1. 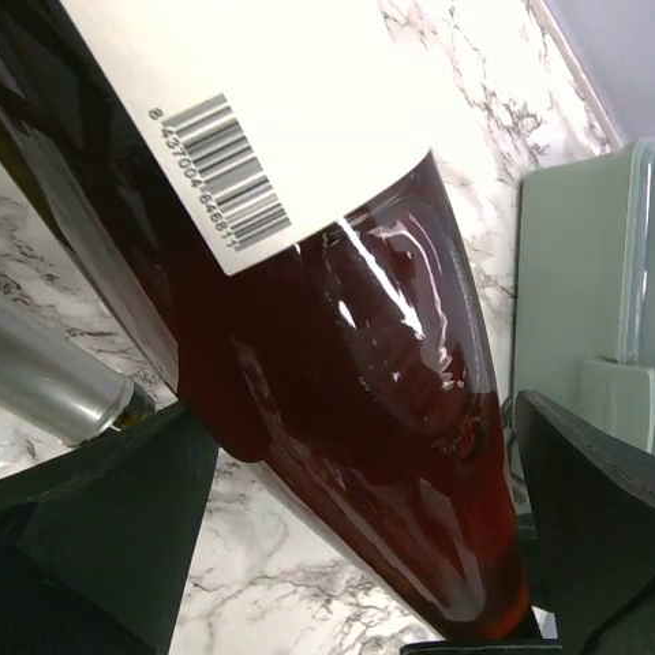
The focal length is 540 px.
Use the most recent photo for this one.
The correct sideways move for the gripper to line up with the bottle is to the left.
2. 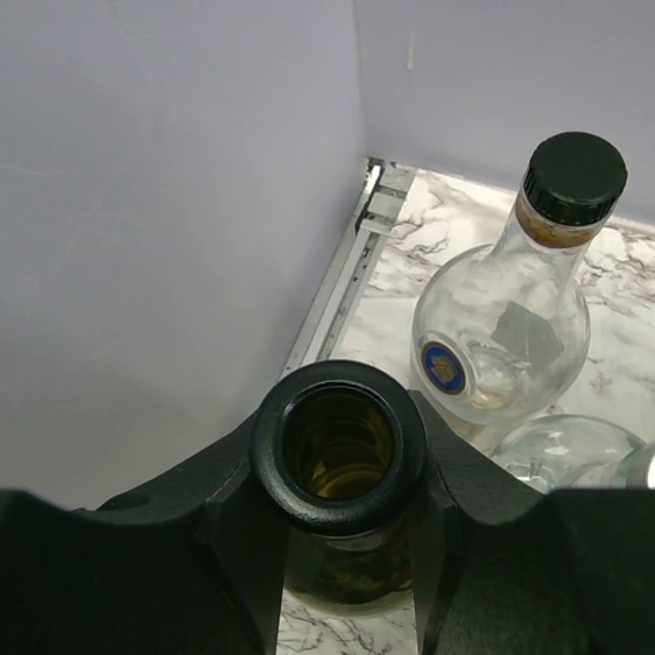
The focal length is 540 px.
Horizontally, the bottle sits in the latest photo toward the right.
